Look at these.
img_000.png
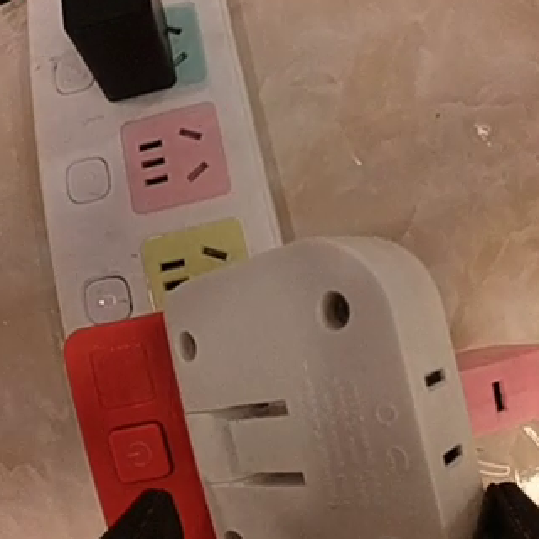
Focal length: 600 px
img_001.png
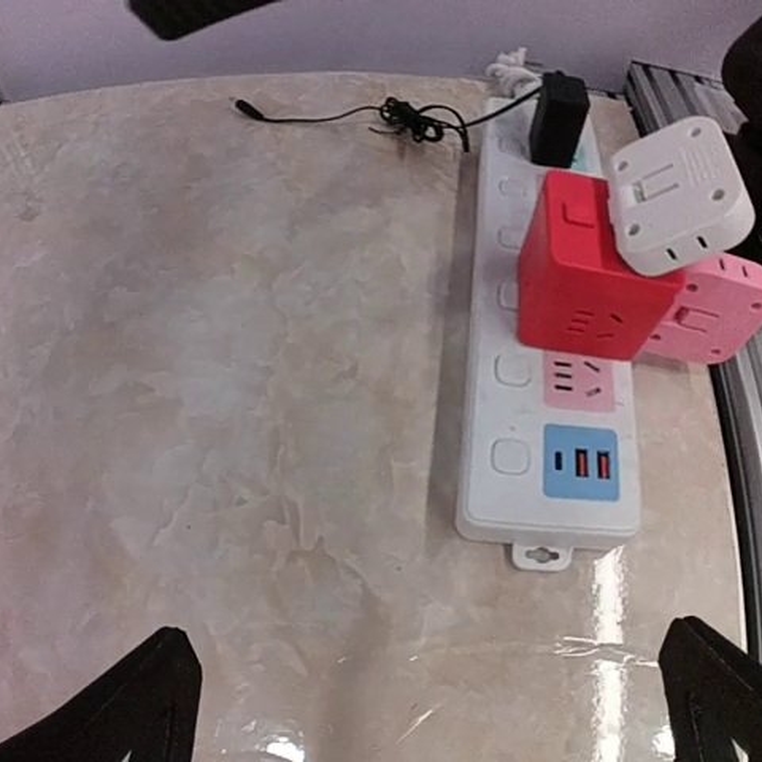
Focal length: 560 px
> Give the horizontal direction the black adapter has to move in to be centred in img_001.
left
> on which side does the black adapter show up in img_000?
left
